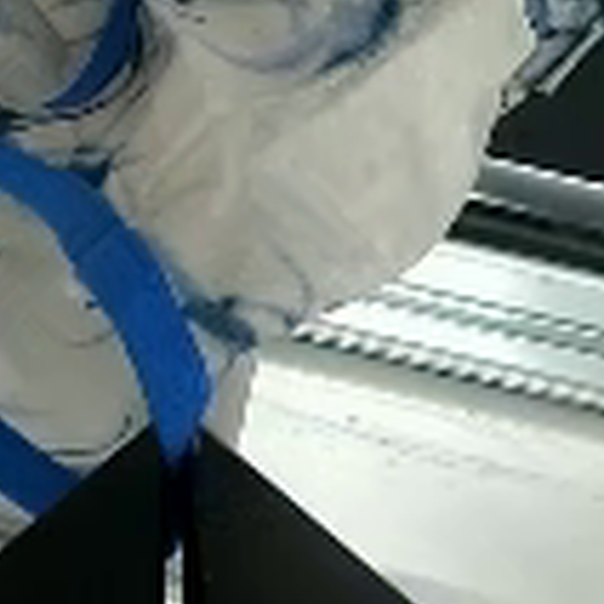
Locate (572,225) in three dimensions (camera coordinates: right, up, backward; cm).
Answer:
(7.0, 2.0, -34.8)

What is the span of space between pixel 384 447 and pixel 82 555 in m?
0.258

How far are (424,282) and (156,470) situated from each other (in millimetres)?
221

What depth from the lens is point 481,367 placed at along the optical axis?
366 millimetres

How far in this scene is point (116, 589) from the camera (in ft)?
0.381

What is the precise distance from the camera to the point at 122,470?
14.3 cm

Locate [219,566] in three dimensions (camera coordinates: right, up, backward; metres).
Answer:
(-0.008, -0.024, -0.119)

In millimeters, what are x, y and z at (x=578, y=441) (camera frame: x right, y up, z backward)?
(76, -39, -373)

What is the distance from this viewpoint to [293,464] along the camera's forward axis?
37.8cm

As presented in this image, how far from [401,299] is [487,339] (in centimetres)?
2.6

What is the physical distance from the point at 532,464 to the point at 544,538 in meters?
0.025

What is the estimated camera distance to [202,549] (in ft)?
0.403

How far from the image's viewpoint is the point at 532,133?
0.338 meters

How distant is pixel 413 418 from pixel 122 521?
247 millimetres

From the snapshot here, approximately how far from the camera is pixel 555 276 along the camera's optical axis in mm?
354

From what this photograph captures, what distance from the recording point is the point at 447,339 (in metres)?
0.363

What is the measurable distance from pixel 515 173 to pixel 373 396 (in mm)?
73

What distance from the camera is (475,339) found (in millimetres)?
363
